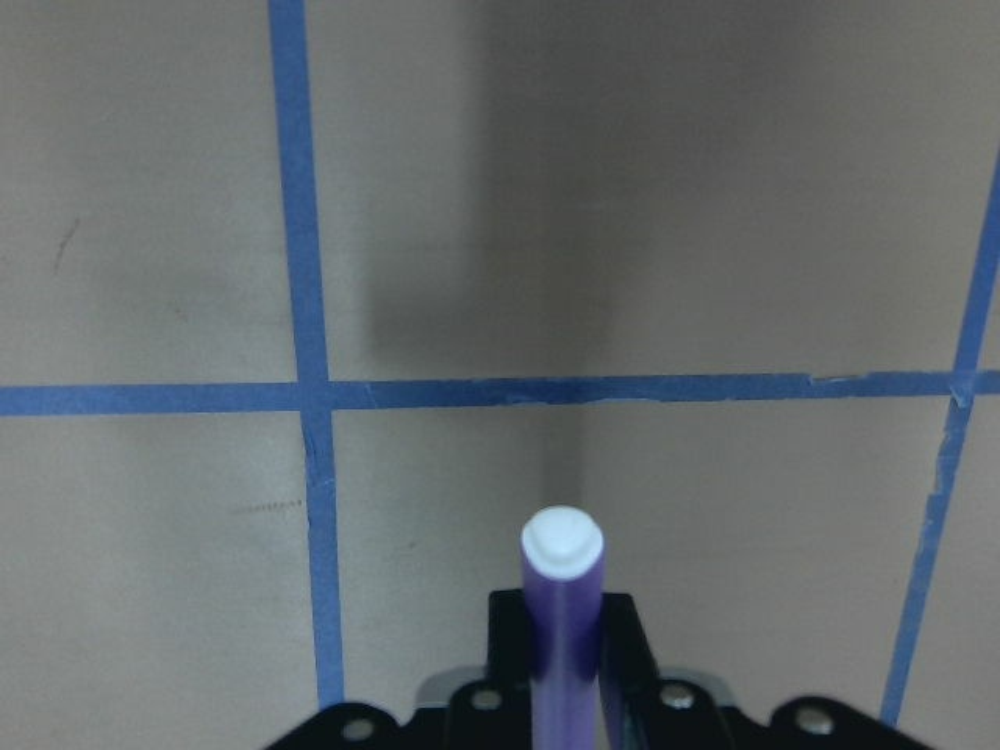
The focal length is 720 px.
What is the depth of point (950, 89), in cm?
23.9
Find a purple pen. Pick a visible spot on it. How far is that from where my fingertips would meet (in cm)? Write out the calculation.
Where the fingertips would meet: at (560, 637), depth ≈ 16.0 cm
Purple pen: at (560, 538), depth ≈ 13.4 cm
Forward = object depth − fingertip depth = 13.4 − 16.0 = -2.6 cm
Right of the fingertips ≈ -0.2 cm
Down from the fingertips ≈ -2.8 cm
Straight-line distance = √(forward² + right² + down²) = √((-2.6)² + (-0.2)² + (-2.8)²) = 3.8 cm
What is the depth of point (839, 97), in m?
0.235
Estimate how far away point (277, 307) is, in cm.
23.2
